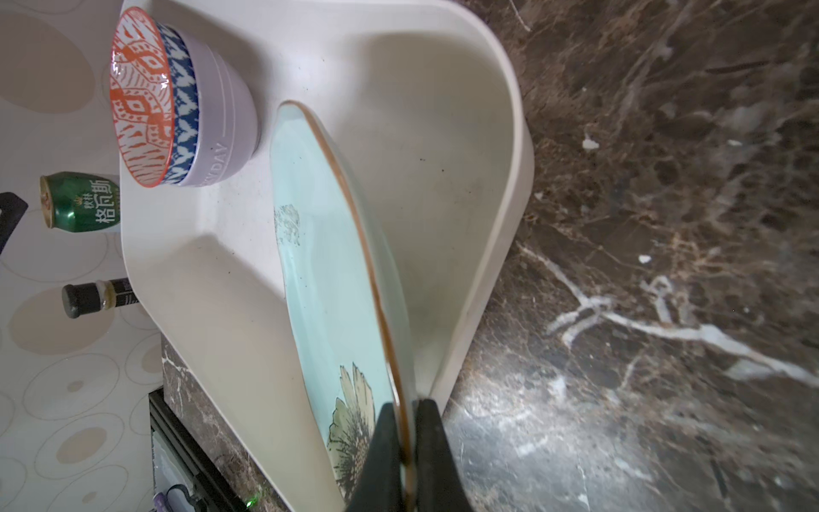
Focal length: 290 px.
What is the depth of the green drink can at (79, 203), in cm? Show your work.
Actual span ≈ 6.1 cm
Edges: (79, 173), (79, 231)
Span in pixels = 231 − 173 = 58 px
Distance = focal length × actual span / span in pixels = 290 × 6.1 / 58 = 30.5 cm
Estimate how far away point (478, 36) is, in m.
0.089
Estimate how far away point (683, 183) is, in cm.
12.4
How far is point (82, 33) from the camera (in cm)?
39.5
